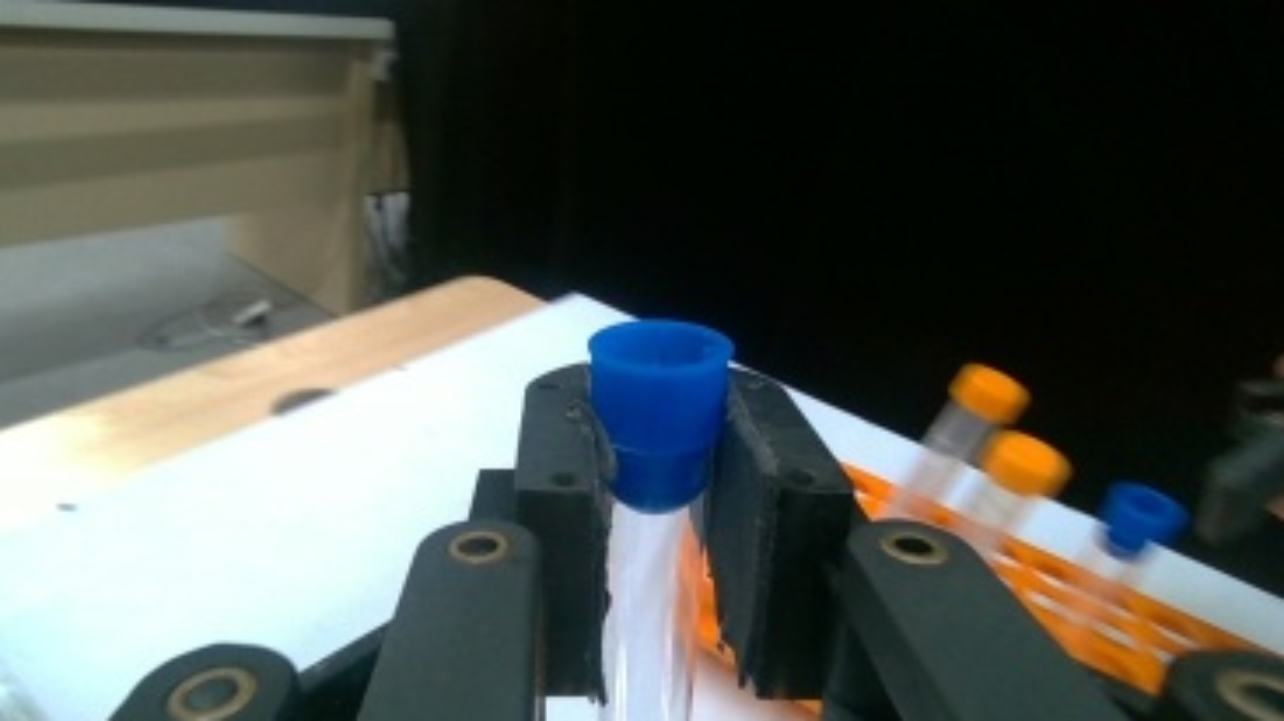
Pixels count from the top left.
**Hey, how would you shift the blue cap at (666,442) so it ends up where the blue-capped tube at (645,635) is? Use the camera's left/right, up/down and forward/back. Round it.**
0 centimetres left; 3 centimetres down; 1 centimetre forward

**width of the blue cap at (666,442) less than 3 centimetres?**
Yes

